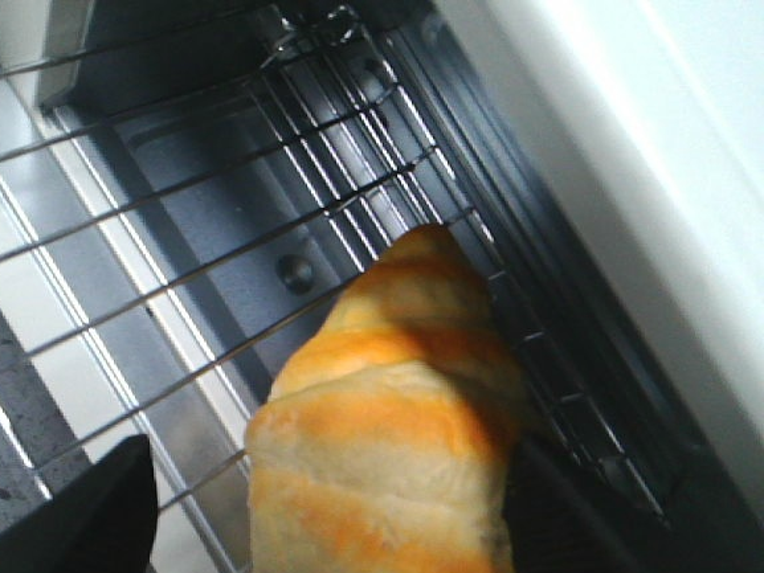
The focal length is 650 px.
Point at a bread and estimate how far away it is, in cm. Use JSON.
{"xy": [393, 451], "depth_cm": 13.0}
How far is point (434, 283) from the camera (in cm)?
14.9
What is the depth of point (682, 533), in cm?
23.8
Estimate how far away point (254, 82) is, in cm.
25.2
